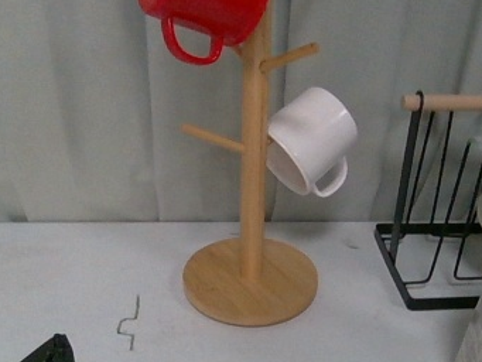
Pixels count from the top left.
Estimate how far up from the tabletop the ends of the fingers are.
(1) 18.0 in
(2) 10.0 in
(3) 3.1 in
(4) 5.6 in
2
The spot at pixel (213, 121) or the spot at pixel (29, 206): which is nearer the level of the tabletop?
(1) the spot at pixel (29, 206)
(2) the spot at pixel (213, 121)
1
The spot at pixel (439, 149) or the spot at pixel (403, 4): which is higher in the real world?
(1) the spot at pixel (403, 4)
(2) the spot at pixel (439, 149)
1
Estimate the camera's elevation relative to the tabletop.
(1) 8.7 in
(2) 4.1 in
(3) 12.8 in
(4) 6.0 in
3
